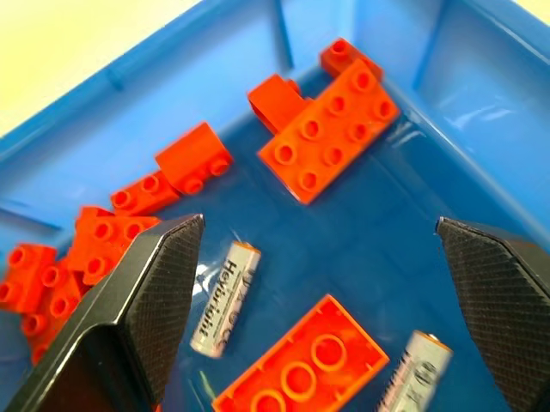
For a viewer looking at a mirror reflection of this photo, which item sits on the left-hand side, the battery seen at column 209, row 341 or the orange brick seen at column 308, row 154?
the orange brick

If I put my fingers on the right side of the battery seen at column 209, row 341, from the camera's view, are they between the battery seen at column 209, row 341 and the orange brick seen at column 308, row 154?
yes

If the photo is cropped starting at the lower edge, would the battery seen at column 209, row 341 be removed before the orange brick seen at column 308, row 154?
yes

